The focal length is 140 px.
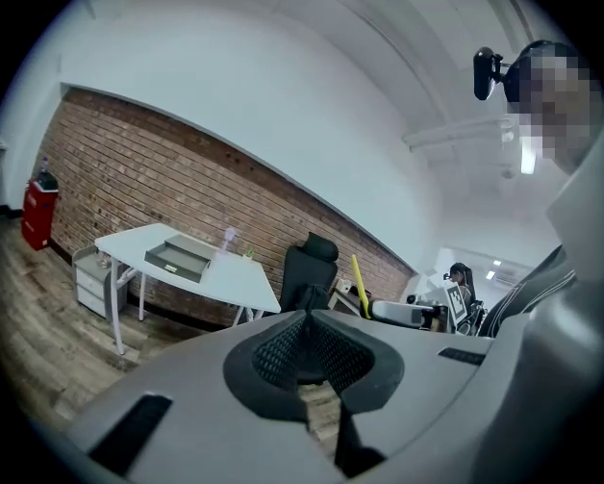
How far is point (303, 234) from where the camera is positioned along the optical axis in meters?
1.227

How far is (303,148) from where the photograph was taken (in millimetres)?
938

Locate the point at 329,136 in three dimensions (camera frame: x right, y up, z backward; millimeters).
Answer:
(215, 844, -991)

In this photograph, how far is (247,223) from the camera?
3.359 feet

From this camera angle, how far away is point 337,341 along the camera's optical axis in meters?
0.075

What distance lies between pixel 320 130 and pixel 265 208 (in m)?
0.747

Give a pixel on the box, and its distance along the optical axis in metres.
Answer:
(179, 257), 0.518 metres

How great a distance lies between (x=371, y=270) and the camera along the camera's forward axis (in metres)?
1.717

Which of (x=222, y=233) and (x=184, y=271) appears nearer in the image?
(x=184, y=271)

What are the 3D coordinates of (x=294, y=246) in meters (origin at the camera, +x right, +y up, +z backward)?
(-0.051, -0.034, -1.015)

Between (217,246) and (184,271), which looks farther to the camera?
(217,246)

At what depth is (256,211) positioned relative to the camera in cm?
103.2

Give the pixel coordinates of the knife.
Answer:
(360,283)

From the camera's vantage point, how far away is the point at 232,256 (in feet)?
3.101

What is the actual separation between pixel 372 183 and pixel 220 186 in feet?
4.313

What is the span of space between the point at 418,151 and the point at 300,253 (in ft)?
7.367

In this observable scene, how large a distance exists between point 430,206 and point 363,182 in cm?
170.1

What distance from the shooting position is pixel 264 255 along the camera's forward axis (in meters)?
1.126

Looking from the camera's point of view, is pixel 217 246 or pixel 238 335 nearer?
pixel 238 335
